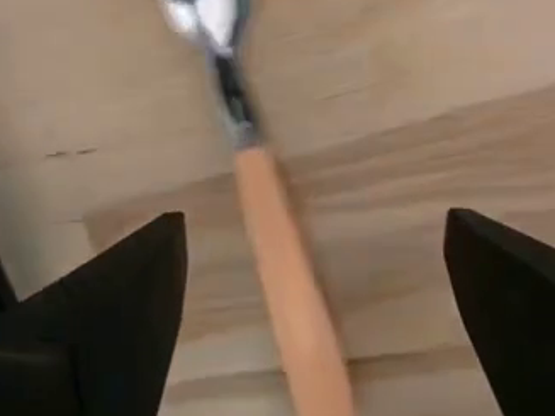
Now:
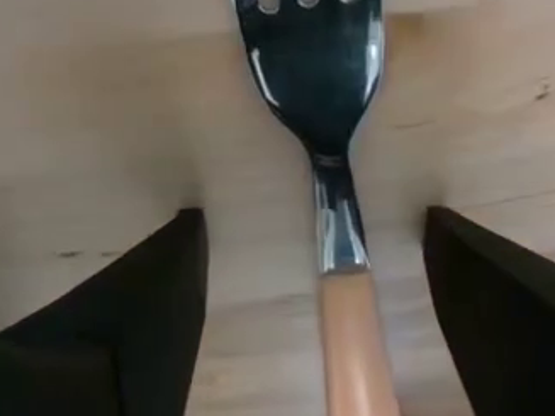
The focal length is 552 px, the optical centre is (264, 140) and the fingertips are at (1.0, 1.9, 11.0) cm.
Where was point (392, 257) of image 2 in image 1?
[289, 139]
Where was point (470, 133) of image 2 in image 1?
[329, 38]
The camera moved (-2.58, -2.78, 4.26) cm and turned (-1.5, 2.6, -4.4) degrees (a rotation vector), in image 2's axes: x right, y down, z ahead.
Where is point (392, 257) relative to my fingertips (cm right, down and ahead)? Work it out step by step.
Match in image 1: (289, 139)
Lens distortion: small
Corrected for the turn = (289, 139) rotated by (1.5, -2.6, 4.4) degrees = (265, 126)
Parallax in y = 126 - 257 = -131 px
Pixels from centre = 126 - 140 = -14 px
Depth = (focal length * move down - pixels from centre * move ahead) / parallax = (552 * (-2.78) - (-14) * 4.26) / (-131) = (-1534.56 - (-59.64)) / (-131) = -1474.92 / (-131) = 11.3 cm
Right of the camera = (x - centre x) * depth / focal length = (392 - 264) * 11.3 / 552 = 2.6 cm
Down from the camera = (y - centre y) * depth / focal length = (257 - 140) * 11.3 / 552 = 2.4 cm
From the fingertips = (right, down, depth) - fingertips = (2.6, 2.4, 11.3) - (1.0, 1.9, 11.0) = (1.6, 0.5, 0.3) cm
Between the fingers? yes
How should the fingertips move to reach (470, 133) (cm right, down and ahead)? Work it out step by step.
Match in image 1: (329, 38)
Lens distortion: small
Corrected for the turn = (329, 38) rotated by (1.5, -2.6, 4.4) degrees = (312, 28)
Parallax in x = 312 - 470 = -158 px
Pixels from centre = 312 - 264 = 48 px
Depth = (focal length * move right - pixels from centre * move ahead) / parallax = (552 * (-2.58) - 48 * 4.26) / (-158) = (-1424.16 - 204.48) / (-158) = -1628.64 / (-158) = 10.3 cm
Right of the camera = (x - centre x) * depth / focal length = (470 - 264) * 10.3 / 552 = 3.8 cm
Down from the camera = (y - centre y) * depth / focal length = (133 - 140) * 10.3 / 552 = -0.1 cm
From the fingertips = (right, down, depth) - fingertips = (3.8, -0.1, 10.3) - (1.0, 1.9, 11.0) = (2.8, -2.0, -0.7) cm
Between the fingers? no
